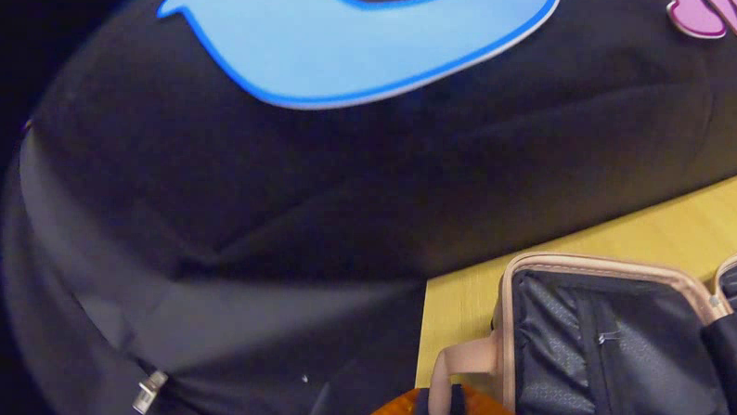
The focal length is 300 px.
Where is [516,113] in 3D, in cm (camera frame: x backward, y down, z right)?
(-21.8, -9.5, 11.7)

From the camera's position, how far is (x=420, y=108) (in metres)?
0.23

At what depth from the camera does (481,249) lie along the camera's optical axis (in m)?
0.35

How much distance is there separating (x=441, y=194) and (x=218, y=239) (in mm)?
267

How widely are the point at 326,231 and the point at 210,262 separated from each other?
176 millimetres

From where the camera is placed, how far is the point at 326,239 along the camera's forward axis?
0.34 metres

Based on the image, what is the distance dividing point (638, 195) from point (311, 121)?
378mm

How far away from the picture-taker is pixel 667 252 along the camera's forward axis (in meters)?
0.22

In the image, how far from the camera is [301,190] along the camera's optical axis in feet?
0.95

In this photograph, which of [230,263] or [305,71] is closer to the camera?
[305,71]

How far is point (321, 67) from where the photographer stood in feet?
0.67

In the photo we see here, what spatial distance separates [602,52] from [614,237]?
269 millimetres

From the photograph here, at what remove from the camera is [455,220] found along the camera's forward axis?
1.034ft

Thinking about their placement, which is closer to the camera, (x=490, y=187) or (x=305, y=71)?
(x=305, y=71)

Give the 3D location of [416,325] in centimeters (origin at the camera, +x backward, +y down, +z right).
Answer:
(-37.5, 18.3, 6.1)

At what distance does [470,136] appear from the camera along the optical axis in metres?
0.24

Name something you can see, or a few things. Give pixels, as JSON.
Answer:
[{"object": "suitcase", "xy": [638, 378]}]
